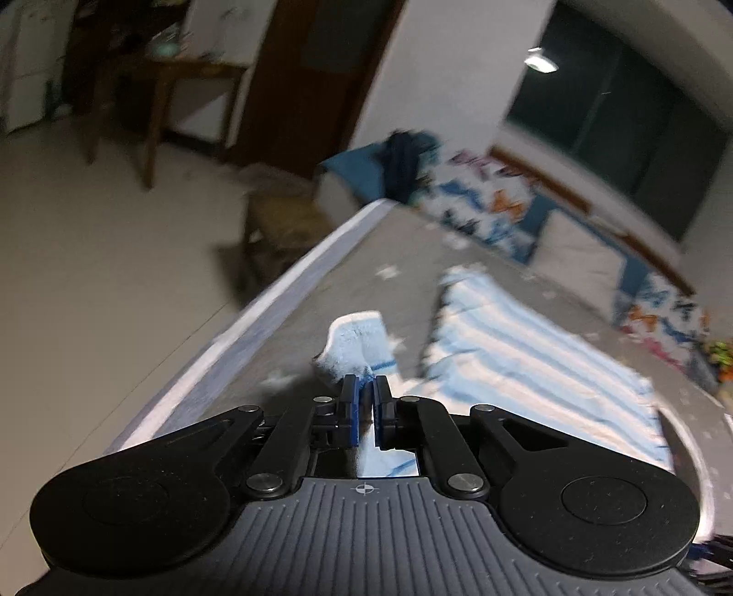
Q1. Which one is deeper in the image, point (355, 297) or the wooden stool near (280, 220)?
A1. wooden stool near (280, 220)

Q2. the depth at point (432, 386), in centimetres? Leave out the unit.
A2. 26.8

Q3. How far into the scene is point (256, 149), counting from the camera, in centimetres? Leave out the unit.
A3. 222.8

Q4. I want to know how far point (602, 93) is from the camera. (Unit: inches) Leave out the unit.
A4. 70.0

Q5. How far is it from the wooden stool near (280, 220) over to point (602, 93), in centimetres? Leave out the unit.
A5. 257.7

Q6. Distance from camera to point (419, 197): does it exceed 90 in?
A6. No

